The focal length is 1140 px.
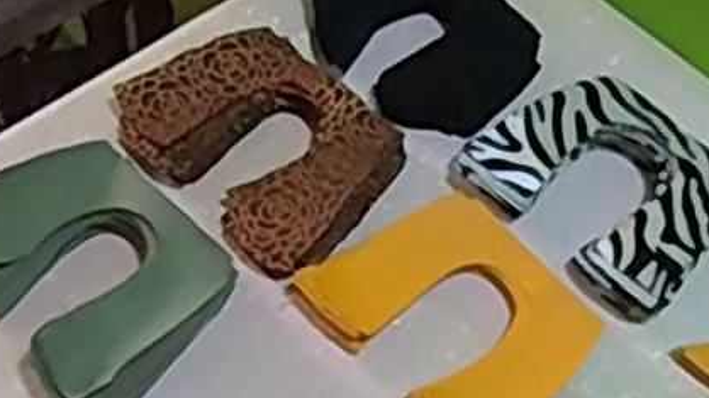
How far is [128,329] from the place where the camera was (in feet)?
2.098

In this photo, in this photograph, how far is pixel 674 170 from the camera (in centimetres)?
73.3

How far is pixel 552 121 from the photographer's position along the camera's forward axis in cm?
74.8

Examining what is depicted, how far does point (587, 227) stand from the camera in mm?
750

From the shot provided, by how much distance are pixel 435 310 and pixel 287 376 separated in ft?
0.324

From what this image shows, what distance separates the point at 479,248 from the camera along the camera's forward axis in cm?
71.5

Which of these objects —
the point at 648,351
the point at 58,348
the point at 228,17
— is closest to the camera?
the point at 58,348

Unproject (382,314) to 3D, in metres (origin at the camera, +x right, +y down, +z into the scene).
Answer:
(0.017, 0.070, 0.686)

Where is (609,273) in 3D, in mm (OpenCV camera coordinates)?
(154, 45, 687)

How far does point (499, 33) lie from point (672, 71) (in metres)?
0.141

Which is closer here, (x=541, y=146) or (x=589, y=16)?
(x=541, y=146)

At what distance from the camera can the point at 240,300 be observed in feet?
2.287

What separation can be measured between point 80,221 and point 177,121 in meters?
0.094

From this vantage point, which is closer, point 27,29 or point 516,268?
point 516,268

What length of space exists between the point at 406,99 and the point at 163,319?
24.4 cm

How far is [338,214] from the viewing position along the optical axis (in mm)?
714

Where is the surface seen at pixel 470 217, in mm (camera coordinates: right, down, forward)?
(73, 12, 722)

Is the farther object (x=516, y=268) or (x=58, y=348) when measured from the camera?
(x=516, y=268)

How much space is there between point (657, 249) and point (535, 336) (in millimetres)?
94

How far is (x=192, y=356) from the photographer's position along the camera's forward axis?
2.251ft

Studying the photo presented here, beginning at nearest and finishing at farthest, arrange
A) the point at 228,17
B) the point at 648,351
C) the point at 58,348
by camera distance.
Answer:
the point at 58,348 < the point at 648,351 < the point at 228,17

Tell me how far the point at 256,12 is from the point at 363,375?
0.294 m

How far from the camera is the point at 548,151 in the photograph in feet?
2.408
